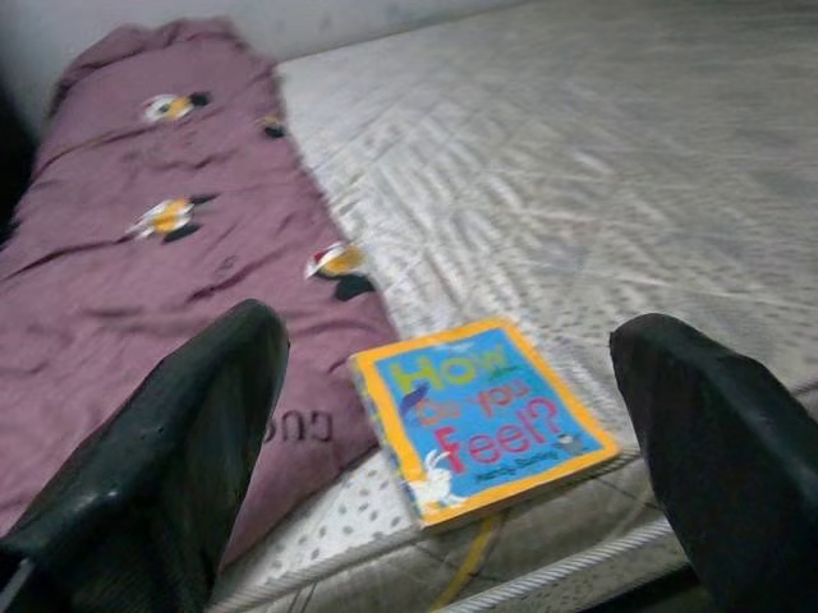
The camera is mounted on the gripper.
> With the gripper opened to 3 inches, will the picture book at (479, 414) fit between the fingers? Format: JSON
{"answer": false}
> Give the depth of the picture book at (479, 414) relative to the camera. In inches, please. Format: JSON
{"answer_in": 16.9}
